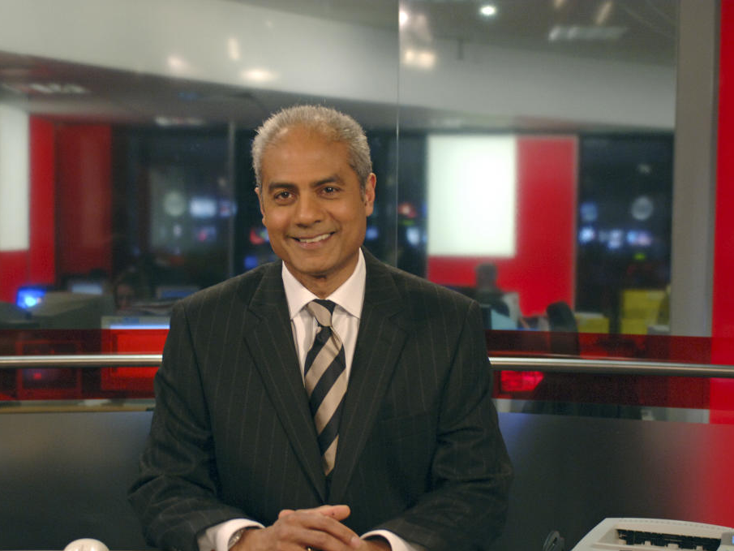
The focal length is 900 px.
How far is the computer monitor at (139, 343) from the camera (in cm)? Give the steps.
Edges: (136, 315), (137, 396)
Actual size ≈ 31.7 cm
Apparent size = √((137 - 136)² + (396 - 315)²) = 81 px
Distance = focal length · actual size / apparent size = 900 · 31.7 / 81 = 352.2 cm
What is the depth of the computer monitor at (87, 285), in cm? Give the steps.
Edges: (67, 285), (107, 286)
Actual size ≈ 18.8 cm
Apparent size = √((107 - 67)² + (286 - 285)²) = 40 px
Distance = focal length · actual size / apparent size = 900 · 18.8 / 40 = 423.0 cm
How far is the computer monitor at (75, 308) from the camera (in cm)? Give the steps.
Edges: (27, 309), (112, 309)
Actual size ≈ 35.9 cm
Apparent size = 112 - 27 = 85 px
Distance = focal length · actual size / apparent size = 900 · 35.9 / 85 = 380.1 cm
